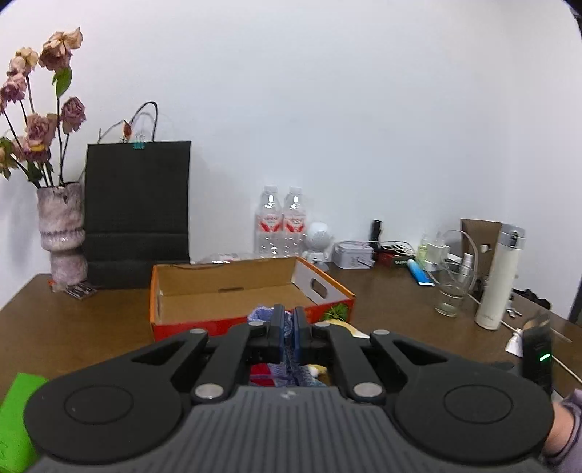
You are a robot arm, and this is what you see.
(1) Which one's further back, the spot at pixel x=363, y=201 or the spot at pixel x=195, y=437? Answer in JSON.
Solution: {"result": "spot at pixel x=363, y=201"}
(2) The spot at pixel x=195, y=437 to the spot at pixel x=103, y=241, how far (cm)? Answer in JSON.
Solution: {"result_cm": 60.6}
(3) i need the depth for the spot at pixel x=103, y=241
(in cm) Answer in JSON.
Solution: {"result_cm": 49.9}
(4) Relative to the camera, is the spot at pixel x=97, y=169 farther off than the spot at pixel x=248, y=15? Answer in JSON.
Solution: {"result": false}
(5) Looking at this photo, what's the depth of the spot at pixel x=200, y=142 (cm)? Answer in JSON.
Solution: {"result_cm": 62.4}
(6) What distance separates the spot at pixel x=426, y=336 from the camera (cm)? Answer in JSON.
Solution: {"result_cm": 46.0}
